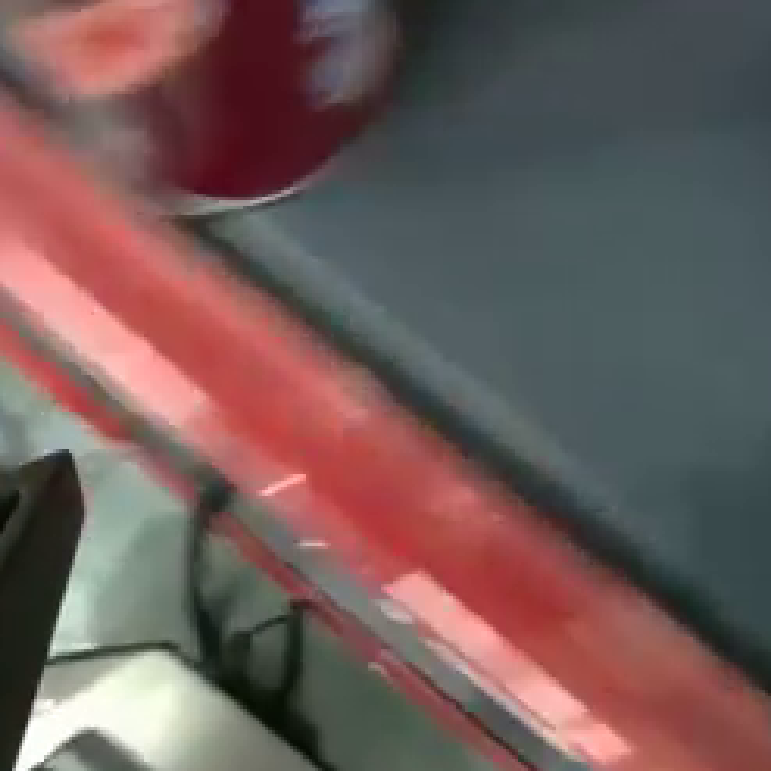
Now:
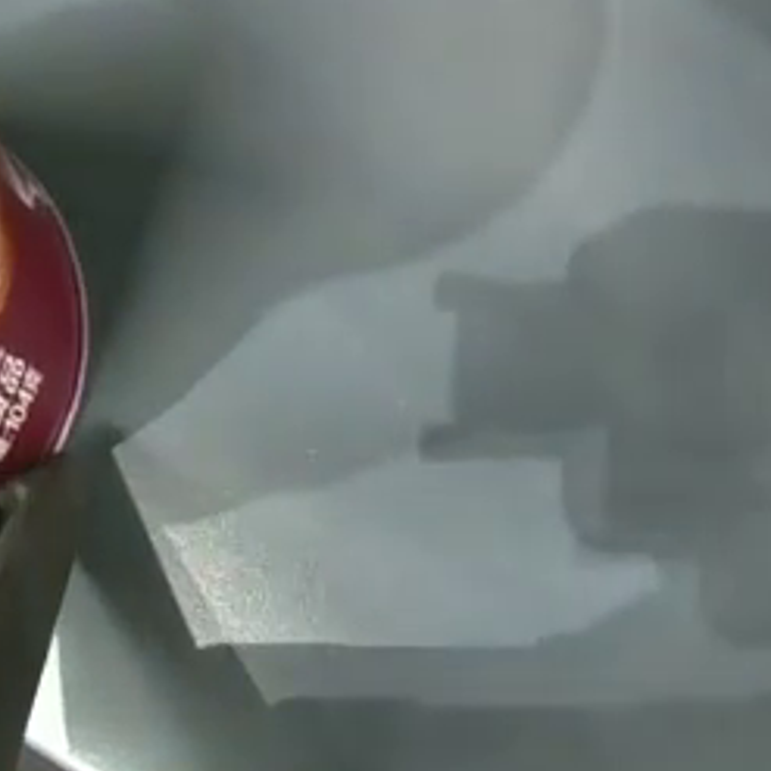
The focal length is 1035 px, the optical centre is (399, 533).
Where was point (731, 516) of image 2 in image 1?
out of view
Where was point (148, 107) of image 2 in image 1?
out of view
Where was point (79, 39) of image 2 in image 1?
out of view
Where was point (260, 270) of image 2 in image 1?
[465, 13]
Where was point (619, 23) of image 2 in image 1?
out of view
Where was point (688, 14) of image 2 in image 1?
out of view
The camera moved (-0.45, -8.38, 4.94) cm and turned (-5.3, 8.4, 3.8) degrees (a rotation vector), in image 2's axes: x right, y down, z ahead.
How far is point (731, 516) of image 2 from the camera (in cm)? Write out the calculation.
In image 1: out of view, so can't triangulate
Estimated depth ≈ 14.3 cm
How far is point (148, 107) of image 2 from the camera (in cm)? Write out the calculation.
In image 1: out of view, so can't triangulate
Estimated depth ≈ 14.2 cm
